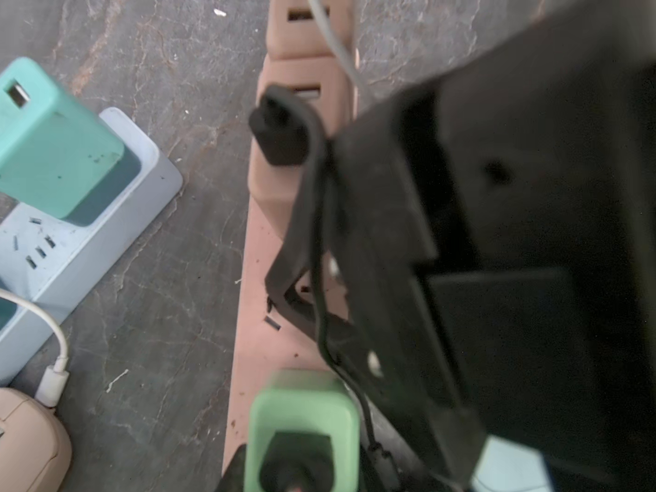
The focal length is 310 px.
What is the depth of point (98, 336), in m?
0.167
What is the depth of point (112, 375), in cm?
16.3
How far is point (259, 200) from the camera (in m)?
0.090
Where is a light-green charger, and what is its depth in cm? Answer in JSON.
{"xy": [52, 157], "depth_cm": 11.3}
